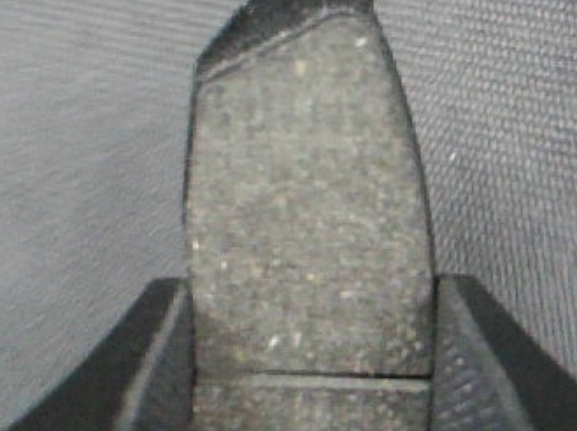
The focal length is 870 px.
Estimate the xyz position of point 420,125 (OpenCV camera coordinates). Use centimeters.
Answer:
(3.0, -2.1, 19.6)

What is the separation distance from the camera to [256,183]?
0.397ft

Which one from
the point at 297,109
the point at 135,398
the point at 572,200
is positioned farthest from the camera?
the point at 572,200

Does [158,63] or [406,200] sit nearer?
[406,200]

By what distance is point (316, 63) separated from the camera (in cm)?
11.8

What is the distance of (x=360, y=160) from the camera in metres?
0.121

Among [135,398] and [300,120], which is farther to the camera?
[300,120]

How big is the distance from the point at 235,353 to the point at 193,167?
0.027 m

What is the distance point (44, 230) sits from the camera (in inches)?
8.60

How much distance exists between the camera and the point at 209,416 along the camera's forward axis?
128mm

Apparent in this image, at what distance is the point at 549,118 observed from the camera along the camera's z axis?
7.45 inches

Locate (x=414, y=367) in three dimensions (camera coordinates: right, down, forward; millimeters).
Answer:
(18, 21, 126)

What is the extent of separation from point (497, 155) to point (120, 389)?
124 mm

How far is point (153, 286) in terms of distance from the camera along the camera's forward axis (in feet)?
0.375

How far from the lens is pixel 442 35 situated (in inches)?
7.65

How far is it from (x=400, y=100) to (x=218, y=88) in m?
0.025

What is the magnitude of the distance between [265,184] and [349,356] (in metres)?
0.027

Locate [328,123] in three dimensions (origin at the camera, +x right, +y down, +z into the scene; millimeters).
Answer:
(6, -13, 120)

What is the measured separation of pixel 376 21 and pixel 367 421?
57 mm

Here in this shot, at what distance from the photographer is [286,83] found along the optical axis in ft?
0.389

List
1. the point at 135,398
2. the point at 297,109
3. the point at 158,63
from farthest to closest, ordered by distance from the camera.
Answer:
the point at 158,63, the point at 297,109, the point at 135,398

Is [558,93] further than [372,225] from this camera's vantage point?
Yes
